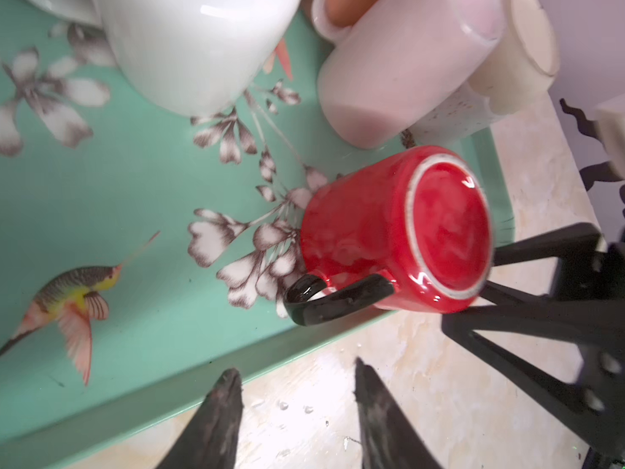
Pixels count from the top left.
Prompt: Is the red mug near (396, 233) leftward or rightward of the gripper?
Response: right

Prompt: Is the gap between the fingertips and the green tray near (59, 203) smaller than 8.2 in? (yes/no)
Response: Yes.

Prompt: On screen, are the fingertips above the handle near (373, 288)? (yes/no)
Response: No.

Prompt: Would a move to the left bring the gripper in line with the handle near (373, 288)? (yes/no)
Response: No.

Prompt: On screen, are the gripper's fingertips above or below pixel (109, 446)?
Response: Above.

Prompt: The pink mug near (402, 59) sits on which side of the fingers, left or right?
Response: right

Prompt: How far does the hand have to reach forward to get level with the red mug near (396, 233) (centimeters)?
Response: 5.6

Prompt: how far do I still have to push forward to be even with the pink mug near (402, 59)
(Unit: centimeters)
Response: 13.6

